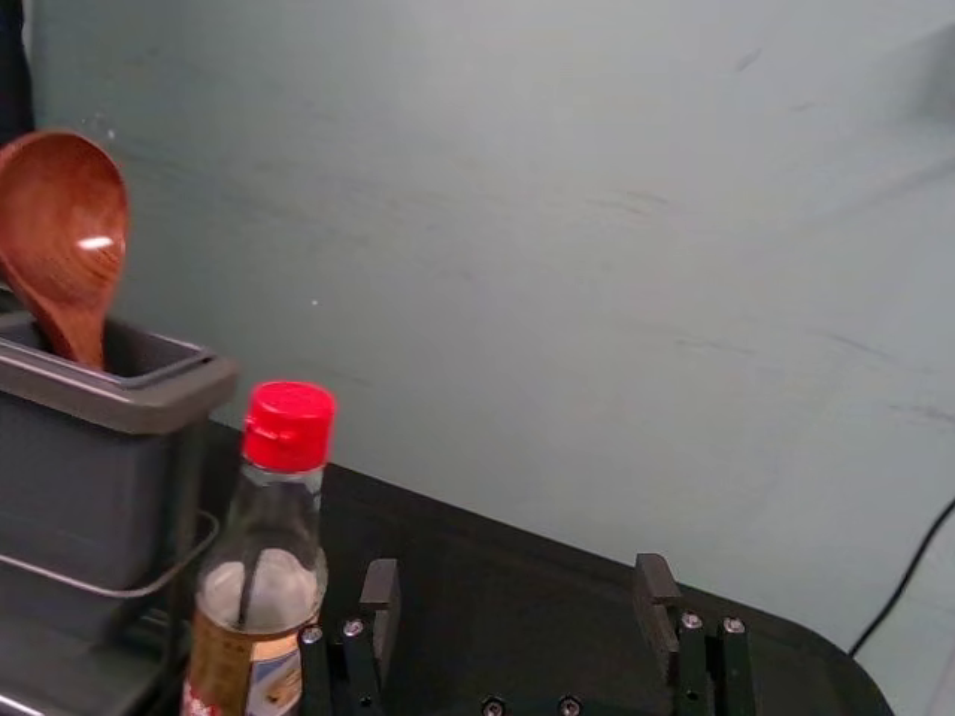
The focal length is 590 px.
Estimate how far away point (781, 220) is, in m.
0.651
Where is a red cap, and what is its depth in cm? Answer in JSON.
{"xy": [290, 418], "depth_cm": 19.6}
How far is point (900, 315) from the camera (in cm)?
65.0
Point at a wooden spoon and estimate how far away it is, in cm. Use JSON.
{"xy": [64, 209], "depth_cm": 23.5}
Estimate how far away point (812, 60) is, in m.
0.606
